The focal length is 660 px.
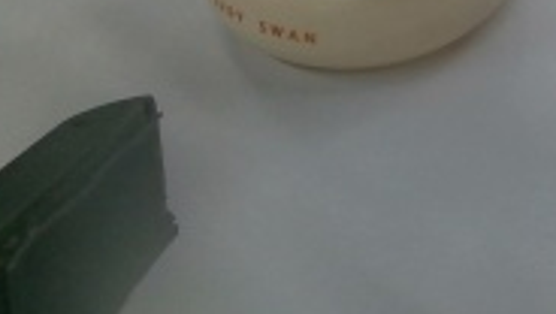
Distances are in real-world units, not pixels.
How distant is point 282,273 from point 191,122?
58 mm

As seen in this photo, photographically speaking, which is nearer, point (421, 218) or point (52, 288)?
point (52, 288)

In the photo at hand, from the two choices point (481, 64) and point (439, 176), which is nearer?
point (439, 176)

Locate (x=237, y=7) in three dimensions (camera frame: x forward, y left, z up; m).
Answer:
(0.185, 0.011, 0.042)

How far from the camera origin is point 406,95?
18.1cm

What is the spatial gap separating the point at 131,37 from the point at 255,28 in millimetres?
58

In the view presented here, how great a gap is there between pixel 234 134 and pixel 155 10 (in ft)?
0.231

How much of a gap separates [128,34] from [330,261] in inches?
4.49

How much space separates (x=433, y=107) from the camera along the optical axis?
17.6 cm

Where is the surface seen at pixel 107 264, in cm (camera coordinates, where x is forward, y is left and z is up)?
(8.2, 1.9, -1.2)

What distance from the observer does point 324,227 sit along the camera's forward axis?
16.0 centimetres

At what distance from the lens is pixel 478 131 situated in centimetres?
16.7

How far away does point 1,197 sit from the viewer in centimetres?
7.3

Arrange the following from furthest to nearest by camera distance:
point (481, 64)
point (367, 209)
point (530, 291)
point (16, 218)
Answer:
1. point (481, 64)
2. point (367, 209)
3. point (530, 291)
4. point (16, 218)

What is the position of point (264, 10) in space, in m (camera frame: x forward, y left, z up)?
(0.177, 0.003, 0.039)

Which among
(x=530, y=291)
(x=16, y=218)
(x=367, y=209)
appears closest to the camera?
(x=16, y=218)

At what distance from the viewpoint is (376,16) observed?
0.168 meters

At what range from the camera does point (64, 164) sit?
0.079m

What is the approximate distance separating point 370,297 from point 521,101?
0.069 m

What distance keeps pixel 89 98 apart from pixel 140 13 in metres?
0.039

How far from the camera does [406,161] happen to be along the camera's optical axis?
16.7 centimetres

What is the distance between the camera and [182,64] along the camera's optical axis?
0.689 feet
